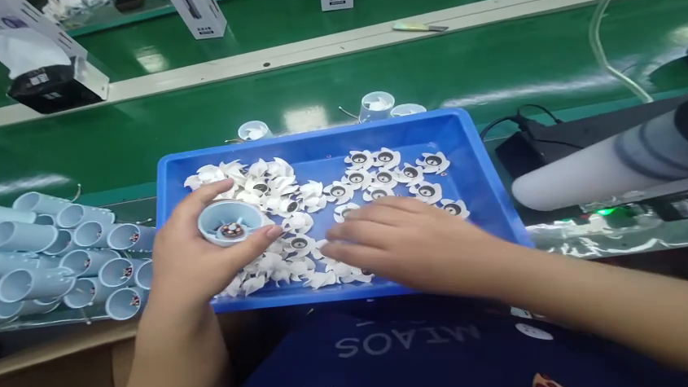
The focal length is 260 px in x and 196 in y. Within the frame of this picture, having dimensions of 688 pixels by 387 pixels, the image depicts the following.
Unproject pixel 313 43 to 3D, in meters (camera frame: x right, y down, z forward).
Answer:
(-0.068, -0.415, 0.575)

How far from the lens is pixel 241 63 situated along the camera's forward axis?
1.846 ft

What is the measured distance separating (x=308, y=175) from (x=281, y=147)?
0.240 ft

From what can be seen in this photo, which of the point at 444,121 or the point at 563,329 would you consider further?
the point at 444,121

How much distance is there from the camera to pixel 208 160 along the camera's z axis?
0.388m

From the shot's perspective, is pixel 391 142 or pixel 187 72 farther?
pixel 187 72

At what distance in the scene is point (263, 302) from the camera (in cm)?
27.8

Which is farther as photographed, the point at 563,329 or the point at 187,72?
the point at 187,72

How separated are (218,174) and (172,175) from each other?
76mm

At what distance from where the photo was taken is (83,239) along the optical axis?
1.145 ft

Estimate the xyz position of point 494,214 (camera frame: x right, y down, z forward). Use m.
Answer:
(0.181, 0.035, 0.336)

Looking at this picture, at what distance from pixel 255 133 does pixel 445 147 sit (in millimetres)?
310

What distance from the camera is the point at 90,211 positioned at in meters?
0.374

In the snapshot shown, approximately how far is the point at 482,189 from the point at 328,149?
229 millimetres

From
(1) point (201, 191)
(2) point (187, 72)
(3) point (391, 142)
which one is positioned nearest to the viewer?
(1) point (201, 191)

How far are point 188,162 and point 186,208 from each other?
0.792 feet

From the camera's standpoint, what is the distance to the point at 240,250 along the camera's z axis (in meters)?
0.182

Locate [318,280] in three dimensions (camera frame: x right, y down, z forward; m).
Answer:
(-0.033, 0.150, 0.322)

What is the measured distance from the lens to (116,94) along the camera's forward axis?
0.564 m

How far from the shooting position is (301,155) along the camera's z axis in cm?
42.0

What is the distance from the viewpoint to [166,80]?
0.560 m

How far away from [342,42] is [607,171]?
0.568 meters

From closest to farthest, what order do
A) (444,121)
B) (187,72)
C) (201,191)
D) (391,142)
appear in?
(201,191)
(444,121)
(391,142)
(187,72)
